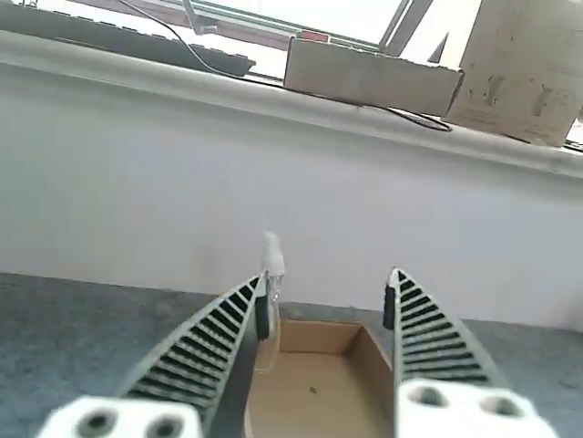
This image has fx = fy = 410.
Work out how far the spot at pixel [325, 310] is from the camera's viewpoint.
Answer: 55.5 centimetres
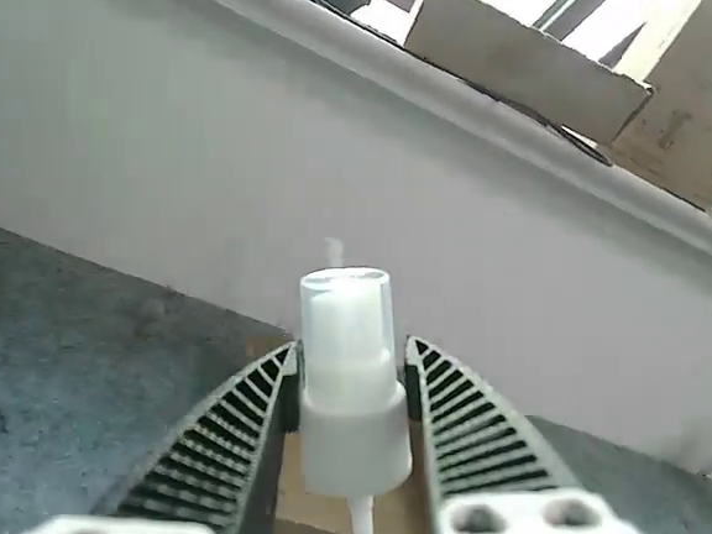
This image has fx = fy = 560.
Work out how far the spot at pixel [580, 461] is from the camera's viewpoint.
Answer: 58.0 centimetres
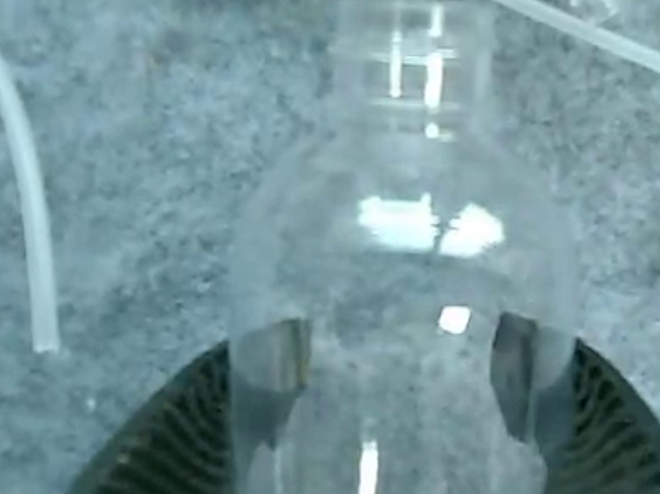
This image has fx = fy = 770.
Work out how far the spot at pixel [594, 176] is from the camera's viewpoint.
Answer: 14.0 centimetres
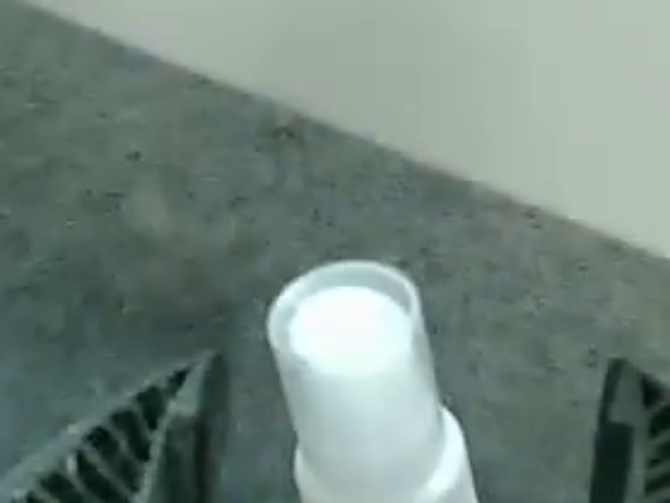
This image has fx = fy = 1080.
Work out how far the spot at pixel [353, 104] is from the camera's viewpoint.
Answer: 35.2 centimetres
